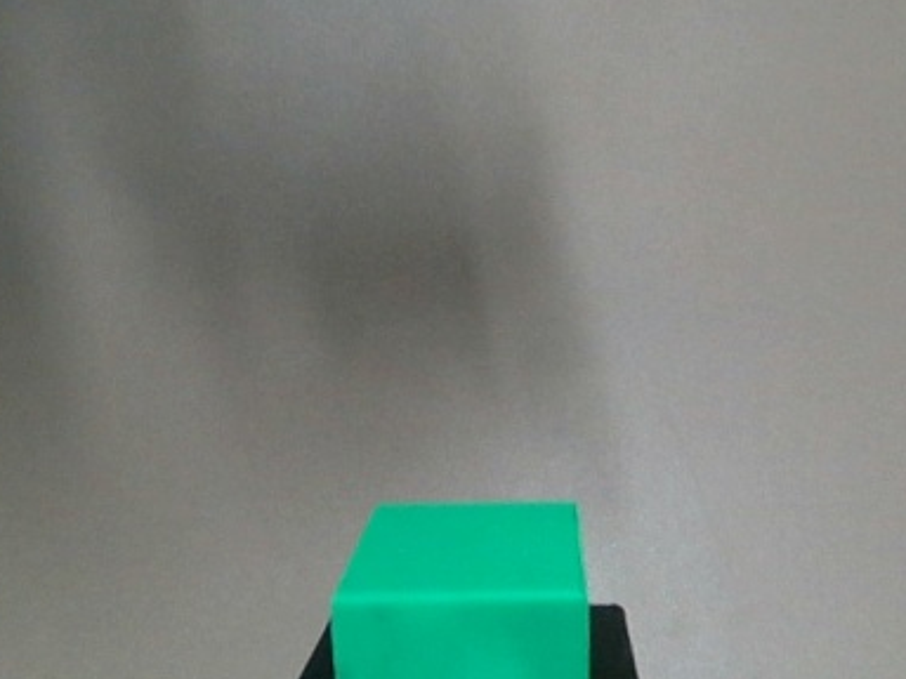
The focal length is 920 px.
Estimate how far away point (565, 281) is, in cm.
29.7
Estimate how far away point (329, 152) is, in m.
0.295
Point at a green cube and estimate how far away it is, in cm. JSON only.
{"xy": [461, 604], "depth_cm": 12.3}
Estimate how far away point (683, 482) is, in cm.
29.7
